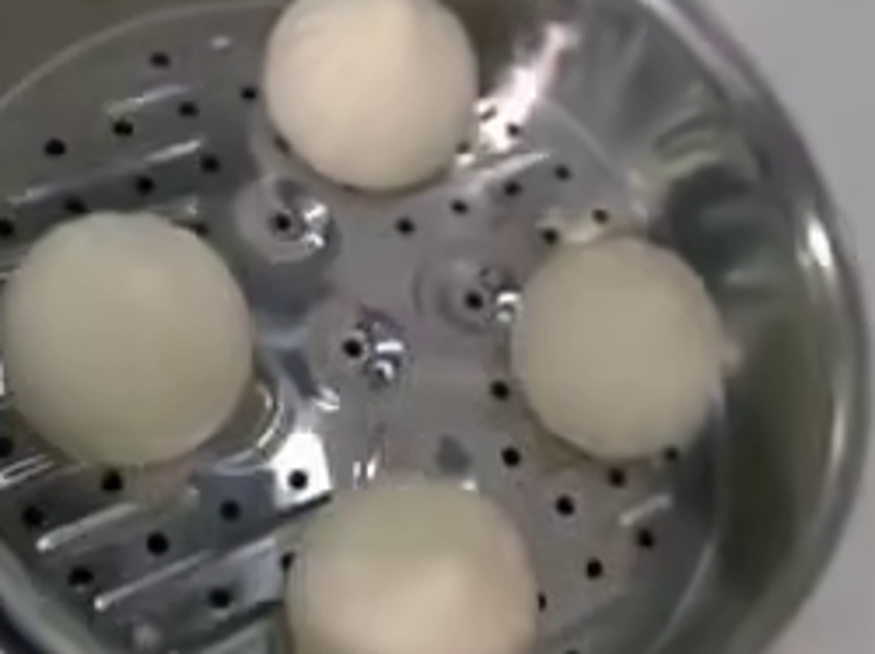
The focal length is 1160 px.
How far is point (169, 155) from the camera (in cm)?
38.2
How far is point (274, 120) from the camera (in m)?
0.393
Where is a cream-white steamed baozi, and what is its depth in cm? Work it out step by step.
Position in the image: (372, 57)
Opposite edges: (268, 70), (473, 91)
Apparent size = √((473 − 268)² + (91 − 70)²) = 206 px
Real size ≈ 6.9 cm
Distance = focal length × real size ÷ apparent size = 1160 × 6.9 ÷ 206 = 38.9 cm
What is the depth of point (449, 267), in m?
0.394
